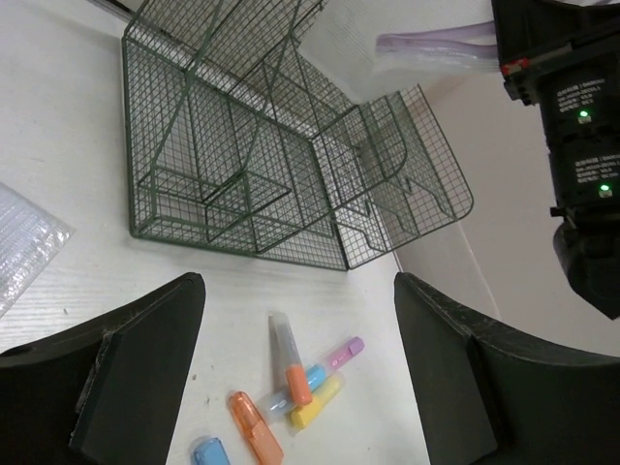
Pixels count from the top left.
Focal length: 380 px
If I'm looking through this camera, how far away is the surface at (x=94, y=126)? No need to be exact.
about 41 cm
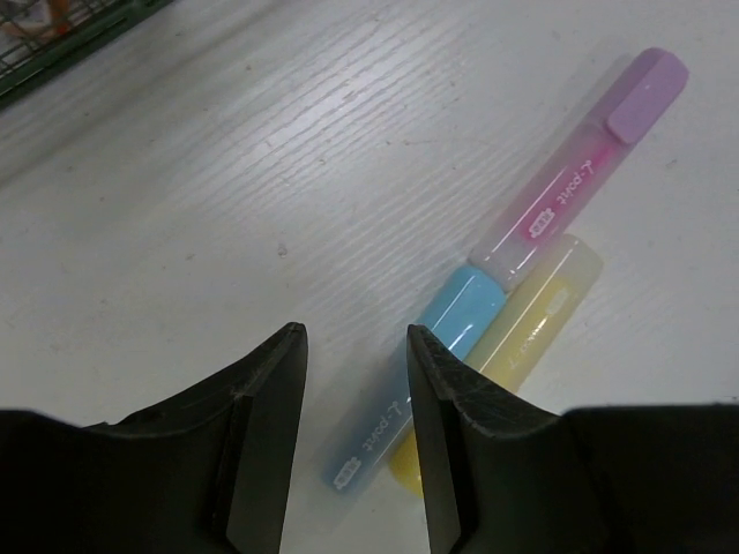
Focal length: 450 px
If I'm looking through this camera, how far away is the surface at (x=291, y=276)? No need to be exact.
about 18 cm
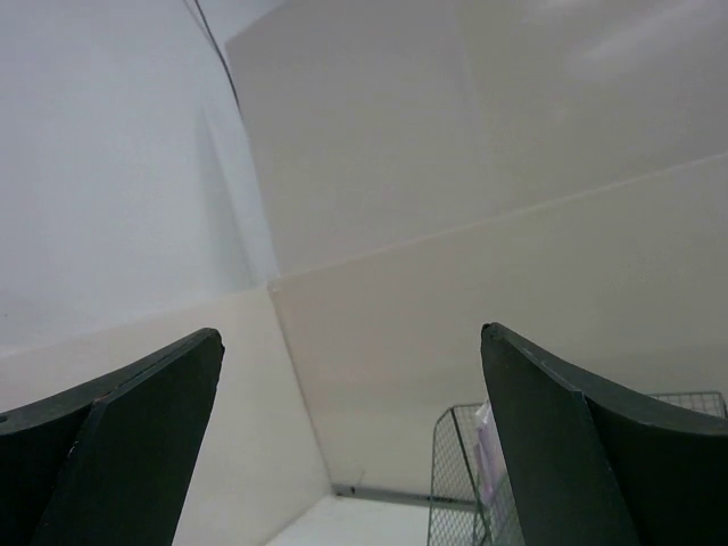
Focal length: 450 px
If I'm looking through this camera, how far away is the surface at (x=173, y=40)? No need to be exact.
about 112 cm
